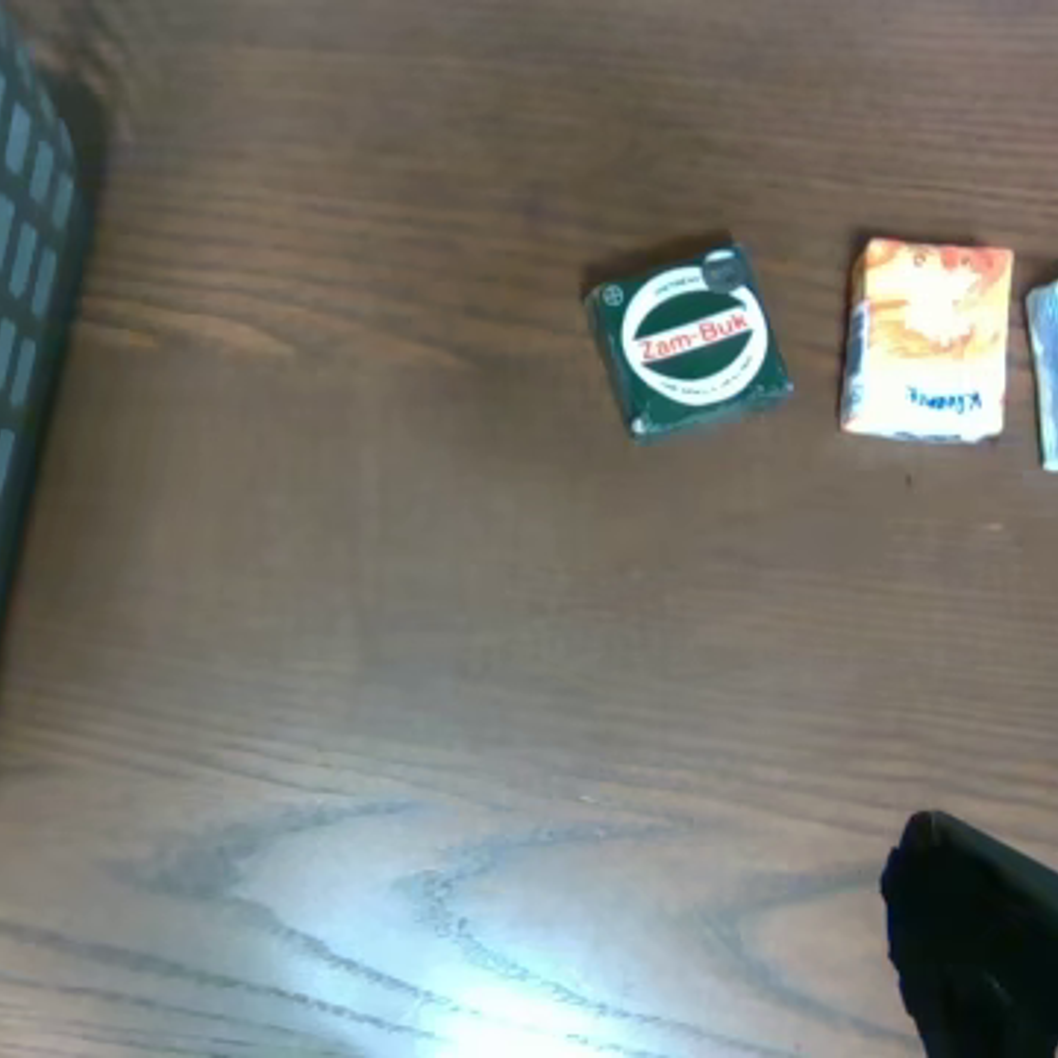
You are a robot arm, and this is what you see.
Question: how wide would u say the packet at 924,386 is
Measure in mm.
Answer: I'd estimate 56 millimeters.

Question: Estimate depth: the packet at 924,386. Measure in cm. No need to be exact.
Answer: Roughly 36 centimeters.

